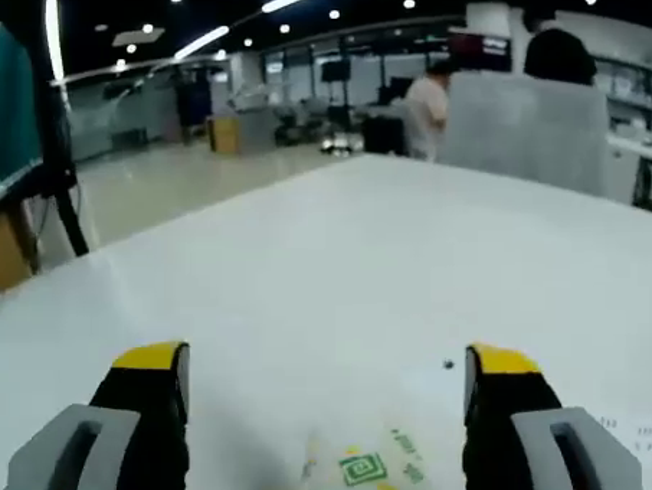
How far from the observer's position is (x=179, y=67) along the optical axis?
465.0cm

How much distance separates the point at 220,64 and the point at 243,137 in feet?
5.494

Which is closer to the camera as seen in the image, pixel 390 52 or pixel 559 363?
pixel 559 363

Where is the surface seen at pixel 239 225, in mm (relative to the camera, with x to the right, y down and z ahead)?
(-135, -29, 465)

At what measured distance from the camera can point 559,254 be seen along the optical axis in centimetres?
32.3

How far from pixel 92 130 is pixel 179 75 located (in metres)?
2.047

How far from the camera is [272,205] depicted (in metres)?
0.533

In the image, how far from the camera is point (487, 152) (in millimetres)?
677

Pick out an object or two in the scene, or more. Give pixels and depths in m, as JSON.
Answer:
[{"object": "white table", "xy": [323, 281], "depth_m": 0.322}]

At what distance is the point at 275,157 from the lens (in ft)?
15.650

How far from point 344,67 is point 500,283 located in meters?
4.437

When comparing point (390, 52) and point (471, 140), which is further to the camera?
point (390, 52)

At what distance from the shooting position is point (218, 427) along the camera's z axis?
169 millimetres

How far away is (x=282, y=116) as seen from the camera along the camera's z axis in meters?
5.161

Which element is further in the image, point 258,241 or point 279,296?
point 258,241

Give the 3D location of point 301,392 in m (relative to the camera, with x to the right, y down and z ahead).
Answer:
(-0.017, 0.105, 0.199)

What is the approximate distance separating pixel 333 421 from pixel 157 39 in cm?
628.3

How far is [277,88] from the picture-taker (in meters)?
4.979
